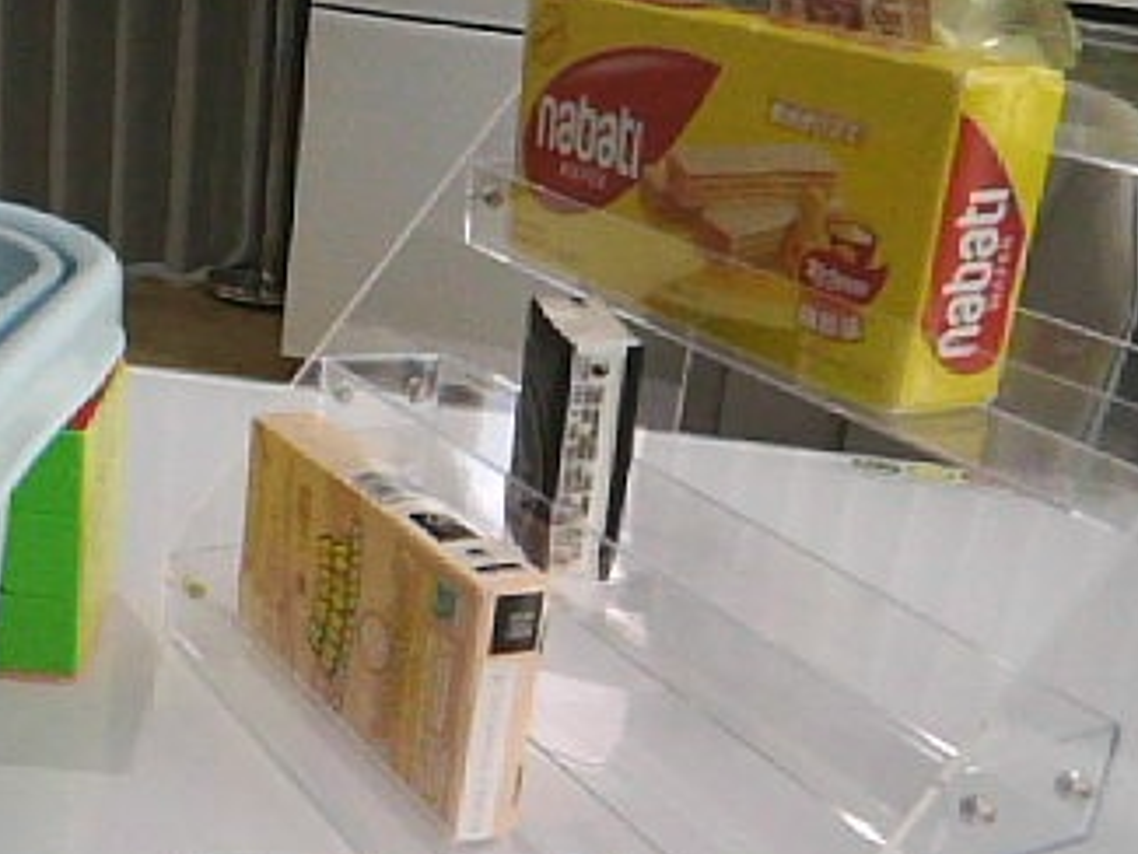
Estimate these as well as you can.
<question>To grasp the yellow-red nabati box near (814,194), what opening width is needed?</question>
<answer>9.0 cm.</answer>
